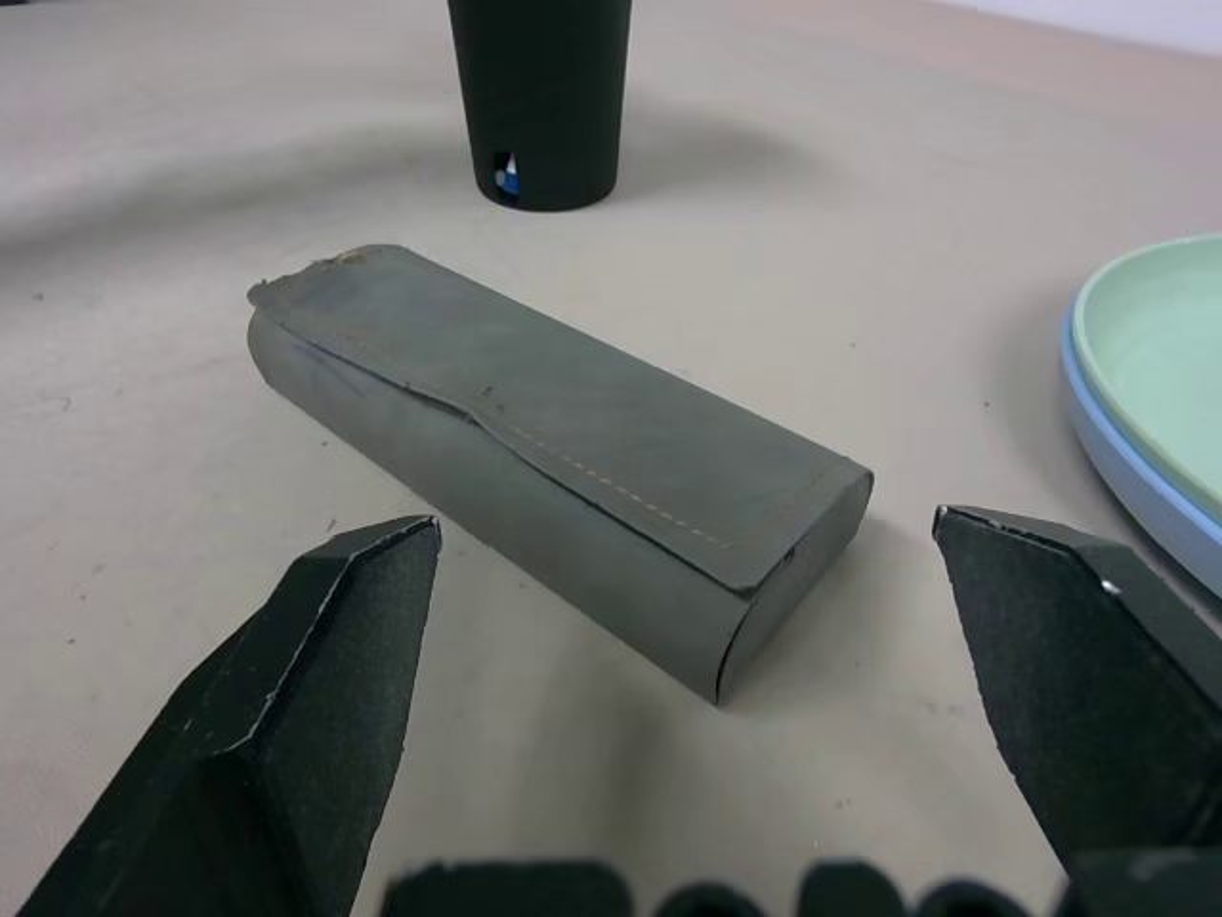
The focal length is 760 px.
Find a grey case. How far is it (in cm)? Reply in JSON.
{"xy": [680, 516], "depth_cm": 13.5}
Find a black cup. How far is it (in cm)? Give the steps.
Location: (541, 62)
Endpoints: (464, 105), (621, 105)
Size in pixels = 621 - 464 = 157 px
Physical size ≈ 5.7 cm
Depth = focal length × physical size / size in pixels = 760 × 5.7 / 157 = 27.6 cm
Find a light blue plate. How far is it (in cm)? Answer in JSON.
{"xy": [1190, 535], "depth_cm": 14.5}
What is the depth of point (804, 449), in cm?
14.9
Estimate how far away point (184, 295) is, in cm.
25.3
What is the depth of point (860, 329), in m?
0.234
